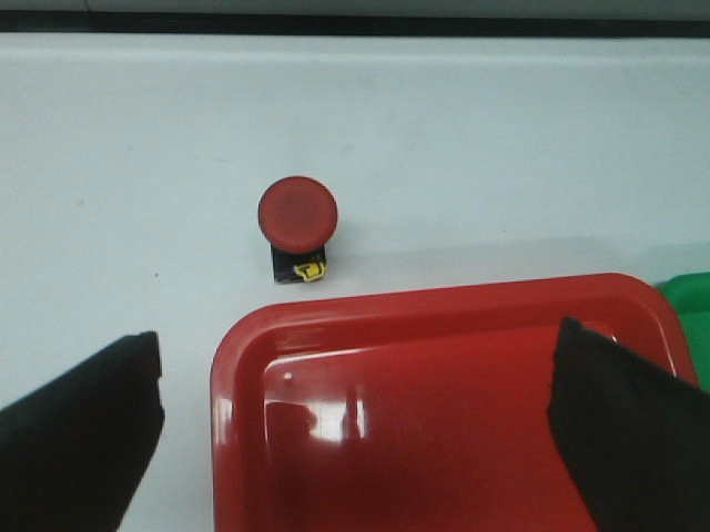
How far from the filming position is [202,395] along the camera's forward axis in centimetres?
30.5

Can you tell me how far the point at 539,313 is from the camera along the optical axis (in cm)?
32.5

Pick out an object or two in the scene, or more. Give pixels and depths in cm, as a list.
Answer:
- red tray [443, 331]: 32.4 cm

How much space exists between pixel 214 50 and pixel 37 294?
19.2 cm

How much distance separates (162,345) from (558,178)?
0.910 feet

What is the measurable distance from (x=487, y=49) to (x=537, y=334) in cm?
21.0

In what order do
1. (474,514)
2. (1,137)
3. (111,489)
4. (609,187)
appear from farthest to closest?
(609,187)
(1,137)
(474,514)
(111,489)

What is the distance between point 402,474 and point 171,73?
0.950ft

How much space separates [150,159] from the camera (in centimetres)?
34.3

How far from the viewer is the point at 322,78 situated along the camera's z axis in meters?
0.38

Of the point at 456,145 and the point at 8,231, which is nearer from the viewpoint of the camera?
the point at 8,231

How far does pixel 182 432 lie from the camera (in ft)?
0.98

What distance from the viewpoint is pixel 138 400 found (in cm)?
9.2

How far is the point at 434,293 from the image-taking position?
30.9 cm

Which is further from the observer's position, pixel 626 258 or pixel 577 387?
pixel 626 258

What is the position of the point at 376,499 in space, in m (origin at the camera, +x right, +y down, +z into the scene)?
(0.011, 0.141, 0.299)

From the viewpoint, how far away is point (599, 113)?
0.40 meters

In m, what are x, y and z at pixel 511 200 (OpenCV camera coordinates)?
(0.105, -0.028, 0.367)
